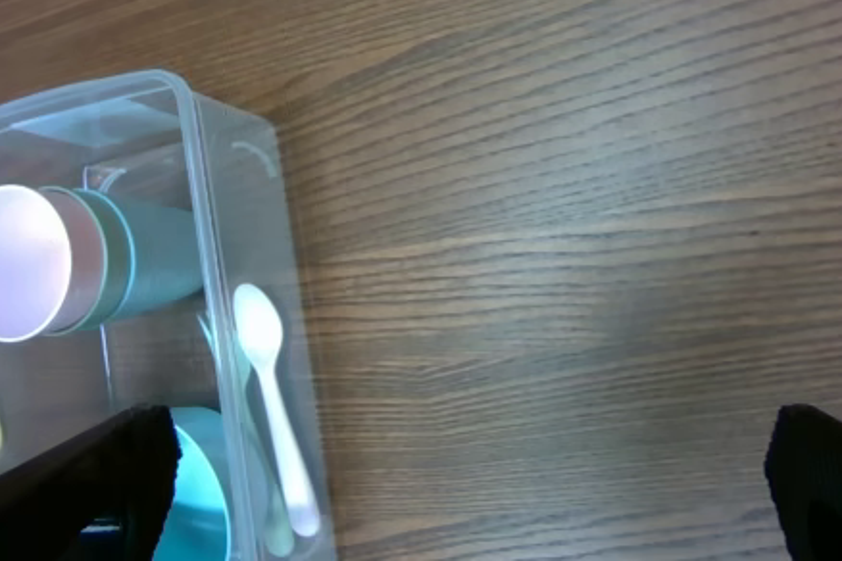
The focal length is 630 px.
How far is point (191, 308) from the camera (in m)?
0.417
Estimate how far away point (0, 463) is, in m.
0.373
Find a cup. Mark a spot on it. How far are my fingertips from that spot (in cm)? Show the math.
Where the fingertips would meet: at (462, 441), depth ≈ 9.5 cm
Cup: at (27, 256), depth ≈ 29.6 cm
Forward = object depth − fingertip depth = 29.6 − 9.5 = 20.1 cm
Right of the fingertips ≈ -20.8 cm
Down from the fingertips ≈ -1.4 cm
Straight-line distance = √(forward² + right² + down²) = √(20.1² + (-20.8)² + (-1.4)²) = 29.0 cm
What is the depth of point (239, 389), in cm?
32.9
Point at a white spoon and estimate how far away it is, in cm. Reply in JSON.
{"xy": [258, 319], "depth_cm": 38.6}
